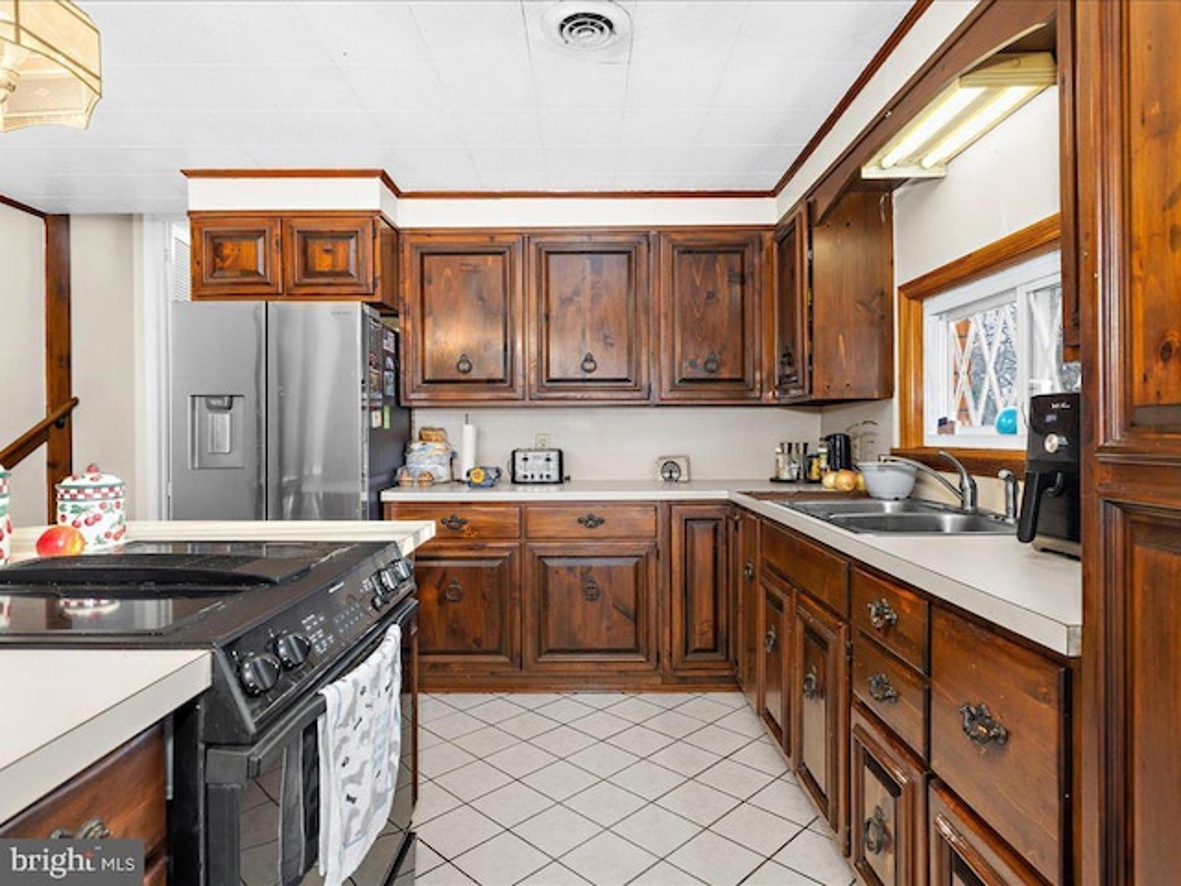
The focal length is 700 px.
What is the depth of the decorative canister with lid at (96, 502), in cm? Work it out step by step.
Opposite edges: (92, 464), (92, 550)
Physical size ≈ 17.9 cm
Size in the image = 550 - 464 = 86 px
Depth = focal length × physical size / size in the image = 700 × 17.9 / 86 = 145.7 cm
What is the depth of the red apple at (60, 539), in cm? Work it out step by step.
Opposite edges: (35, 544), (85, 540)
Physical size ≈ 9.8 cm
Size in the image = √((85 - 35)² + (544 - 540)²) = 50 px
Depth = focal length × physical size / size in the image = 700 × 9.8 / 50 = 137.2 cm
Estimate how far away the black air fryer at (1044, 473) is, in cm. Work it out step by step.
Opposite edges: (1048, 392), (1048, 550)
Physical size ≈ 31.4 cm
Size in the image = 550 - 392 = 158 px
Depth = focal length × physical size / size in the image = 700 × 31.4 / 158 = 139.1 cm
